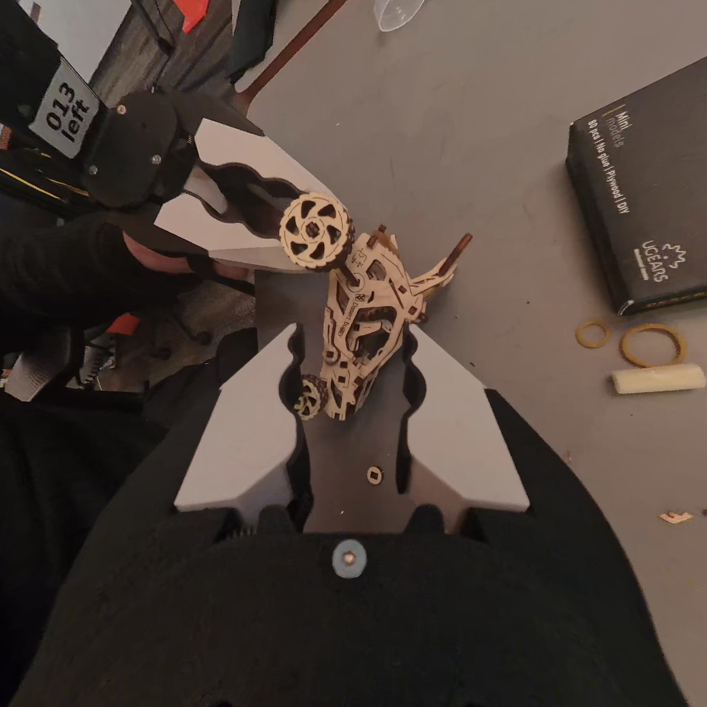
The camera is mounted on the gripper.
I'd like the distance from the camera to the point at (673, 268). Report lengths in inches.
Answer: 4.4 in.
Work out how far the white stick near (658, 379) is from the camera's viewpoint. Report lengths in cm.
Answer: 12.0 cm.
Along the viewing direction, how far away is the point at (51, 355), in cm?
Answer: 31.4 cm.
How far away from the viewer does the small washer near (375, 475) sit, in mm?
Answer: 190 mm.
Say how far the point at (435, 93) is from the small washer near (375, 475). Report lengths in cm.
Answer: 27.1 cm.
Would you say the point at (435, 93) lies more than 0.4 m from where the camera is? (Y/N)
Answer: N.
